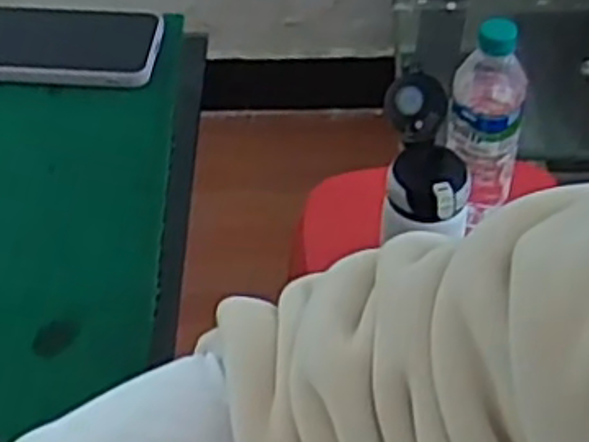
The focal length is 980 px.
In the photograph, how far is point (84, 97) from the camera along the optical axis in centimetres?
64.6

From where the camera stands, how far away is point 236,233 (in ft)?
5.08

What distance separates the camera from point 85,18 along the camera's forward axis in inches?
26.63

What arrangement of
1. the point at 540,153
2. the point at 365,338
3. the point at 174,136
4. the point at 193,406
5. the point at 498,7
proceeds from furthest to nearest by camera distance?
the point at 498,7, the point at 540,153, the point at 174,136, the point at 193,406, the point at 365,338

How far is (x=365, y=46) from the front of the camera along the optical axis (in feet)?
5.55

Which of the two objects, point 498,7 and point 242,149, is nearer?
point 498,7

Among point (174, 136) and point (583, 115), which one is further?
point (583, 115)

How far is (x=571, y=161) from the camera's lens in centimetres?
109.3

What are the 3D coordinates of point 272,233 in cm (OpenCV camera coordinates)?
(-3.5, 1.9, 154.6)

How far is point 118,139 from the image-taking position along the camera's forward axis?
0.62 m

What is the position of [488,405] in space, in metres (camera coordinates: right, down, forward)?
(0.067, 0.064, 0.340)

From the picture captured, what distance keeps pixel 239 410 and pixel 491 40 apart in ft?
1.67

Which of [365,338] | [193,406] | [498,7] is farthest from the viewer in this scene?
[498,7]

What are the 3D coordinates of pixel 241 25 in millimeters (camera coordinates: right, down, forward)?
(-91, -333, 1675)

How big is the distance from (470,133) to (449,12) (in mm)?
444

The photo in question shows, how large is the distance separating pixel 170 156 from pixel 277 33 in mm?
1104

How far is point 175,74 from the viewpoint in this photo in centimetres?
64.1

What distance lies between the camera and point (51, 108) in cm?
64.3

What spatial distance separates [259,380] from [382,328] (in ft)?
0.28

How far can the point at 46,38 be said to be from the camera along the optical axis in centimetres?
65.5

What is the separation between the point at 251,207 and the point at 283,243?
112 mm

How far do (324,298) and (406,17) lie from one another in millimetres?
939

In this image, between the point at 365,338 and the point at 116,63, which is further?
the point at 116,63
